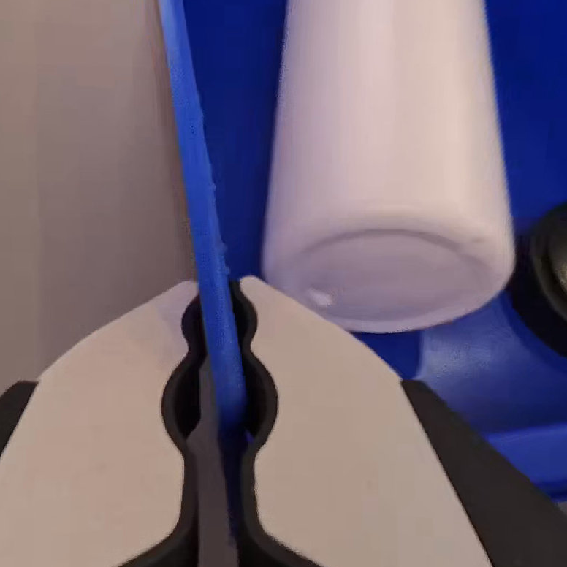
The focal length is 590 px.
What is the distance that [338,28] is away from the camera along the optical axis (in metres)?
0.193

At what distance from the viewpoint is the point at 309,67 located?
192 millimetres

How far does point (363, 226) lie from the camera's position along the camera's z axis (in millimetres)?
160

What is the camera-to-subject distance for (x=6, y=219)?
21.3 centimetres

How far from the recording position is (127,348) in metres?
0.099

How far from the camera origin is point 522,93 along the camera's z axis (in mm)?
291

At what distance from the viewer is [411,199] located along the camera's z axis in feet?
0.523

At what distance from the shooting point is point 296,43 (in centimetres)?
20.5

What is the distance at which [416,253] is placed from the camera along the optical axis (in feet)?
0.547
